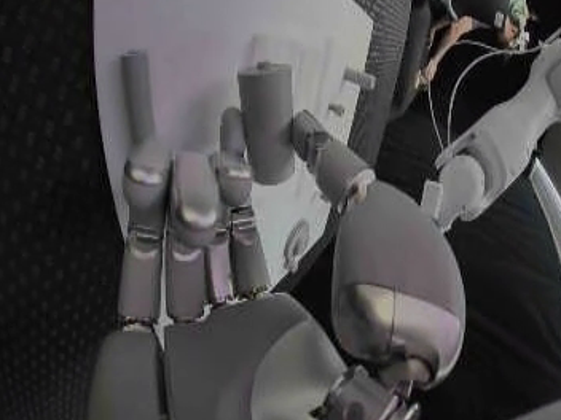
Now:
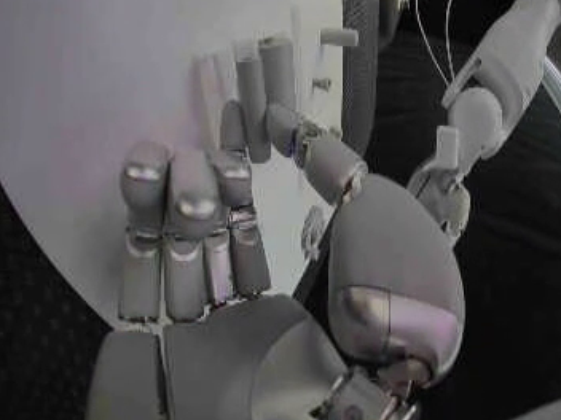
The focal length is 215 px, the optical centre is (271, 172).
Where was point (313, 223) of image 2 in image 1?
[297, 236]
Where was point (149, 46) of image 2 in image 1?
[229, 7]
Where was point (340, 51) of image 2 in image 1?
[357, 90]
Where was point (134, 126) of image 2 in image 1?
[202, 55]
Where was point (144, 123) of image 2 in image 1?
[209, 57]
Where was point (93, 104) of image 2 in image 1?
[182, 20]
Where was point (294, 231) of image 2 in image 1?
[283, 230]
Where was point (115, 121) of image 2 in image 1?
[191, 42]
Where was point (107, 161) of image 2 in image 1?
[175, 67]
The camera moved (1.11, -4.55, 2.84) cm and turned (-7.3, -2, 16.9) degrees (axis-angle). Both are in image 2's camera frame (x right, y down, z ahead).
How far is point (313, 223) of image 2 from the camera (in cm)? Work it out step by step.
Match in image 1: (297, 236)
Lens distortion: too large to triangulate
Estimated depth ≈ 33.2 cm
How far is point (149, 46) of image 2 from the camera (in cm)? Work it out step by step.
Match in image 1: (229, 7)
Lens distortion: too large to triangulate
Estimated depth ≈ 9.7 cm
